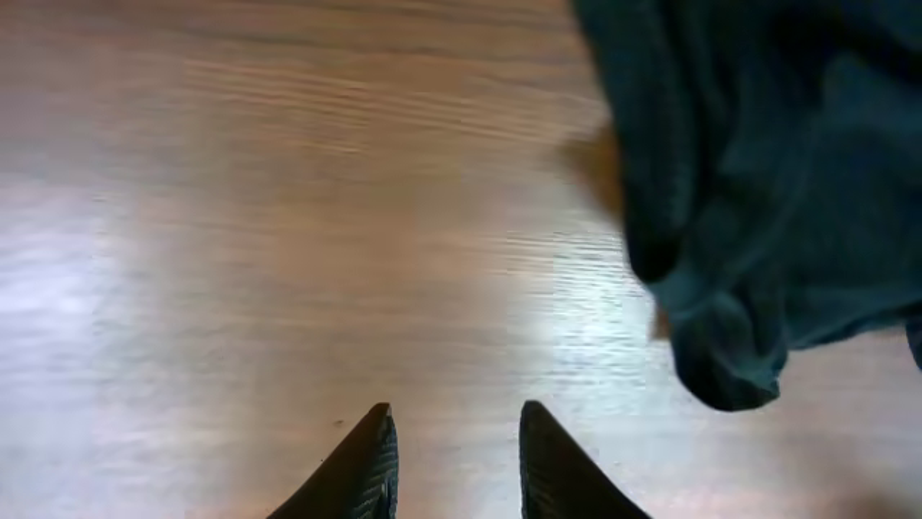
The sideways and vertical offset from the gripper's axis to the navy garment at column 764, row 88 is 0.104 metres right and 0.055 metres up.
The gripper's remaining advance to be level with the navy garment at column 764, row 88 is 0.097 metres.
